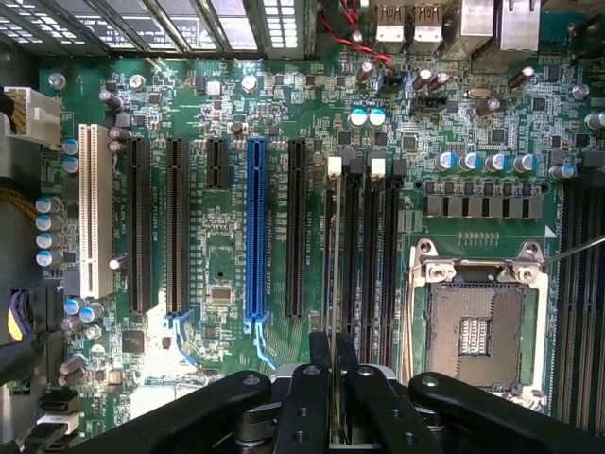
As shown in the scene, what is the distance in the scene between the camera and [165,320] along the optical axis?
0.602ft

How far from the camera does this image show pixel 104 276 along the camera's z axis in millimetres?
188

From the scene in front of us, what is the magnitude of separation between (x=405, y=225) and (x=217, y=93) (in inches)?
4.68

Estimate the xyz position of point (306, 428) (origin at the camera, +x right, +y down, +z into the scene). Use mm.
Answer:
(1, 42, 78)

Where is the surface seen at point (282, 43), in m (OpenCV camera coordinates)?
(-0.009, -0.088, 0.172)

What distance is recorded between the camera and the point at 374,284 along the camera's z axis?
7.65 inches

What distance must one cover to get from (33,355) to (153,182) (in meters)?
0.09

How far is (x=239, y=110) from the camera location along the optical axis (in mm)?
193

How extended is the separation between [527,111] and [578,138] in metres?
0.03

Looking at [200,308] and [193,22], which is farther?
[200,308]

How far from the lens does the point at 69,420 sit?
0.643 ft

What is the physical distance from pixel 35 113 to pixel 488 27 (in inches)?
8.27

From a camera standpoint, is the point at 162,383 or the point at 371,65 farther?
the point at 162,383

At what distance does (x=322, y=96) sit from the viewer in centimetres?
19.2

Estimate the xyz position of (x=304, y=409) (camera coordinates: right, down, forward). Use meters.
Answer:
(0.001, 0.042, 0.087)

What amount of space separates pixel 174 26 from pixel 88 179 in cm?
8.3

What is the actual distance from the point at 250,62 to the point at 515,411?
18.3 centimetres

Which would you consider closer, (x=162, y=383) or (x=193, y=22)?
(x=193, y=22)

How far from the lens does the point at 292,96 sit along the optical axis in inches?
7.57

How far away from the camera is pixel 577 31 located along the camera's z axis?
183 mm

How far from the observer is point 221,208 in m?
0.20
